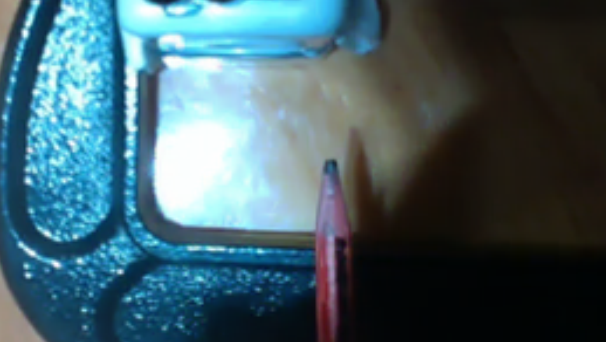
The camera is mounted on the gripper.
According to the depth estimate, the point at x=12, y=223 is 27.2 centimetres from the camera.
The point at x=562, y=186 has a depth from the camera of 29.3 centimetres.
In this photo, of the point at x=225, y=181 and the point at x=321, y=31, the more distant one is the point at x=225, y=181.
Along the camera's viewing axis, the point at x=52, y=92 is 27.1 centimetres out.
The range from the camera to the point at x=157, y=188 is 29.0 centimetres.
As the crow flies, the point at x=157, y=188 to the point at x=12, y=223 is 4.1 centimetres.
